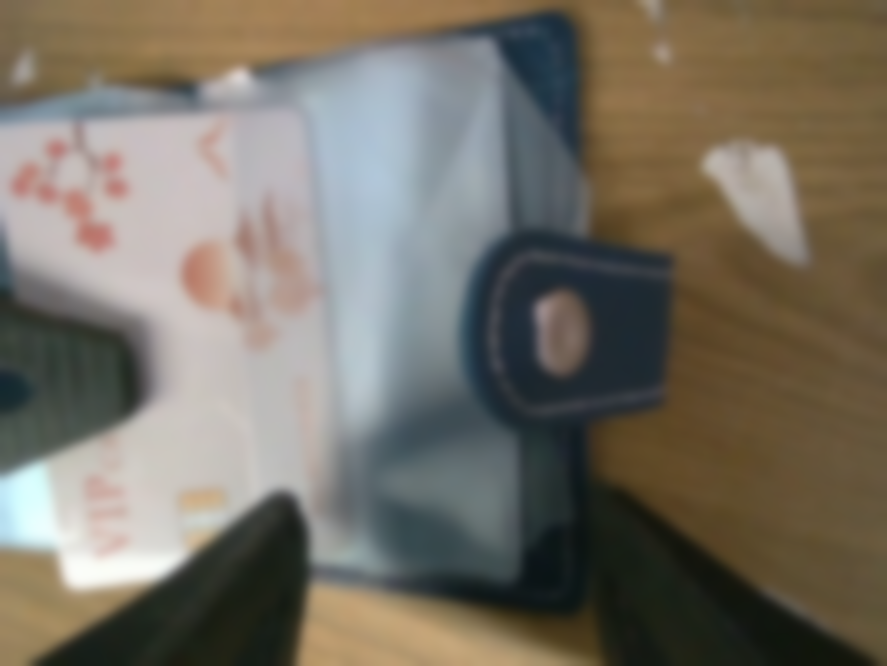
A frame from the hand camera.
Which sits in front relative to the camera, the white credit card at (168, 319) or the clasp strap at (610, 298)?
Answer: the clasp strap
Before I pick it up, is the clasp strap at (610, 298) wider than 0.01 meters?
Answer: yes
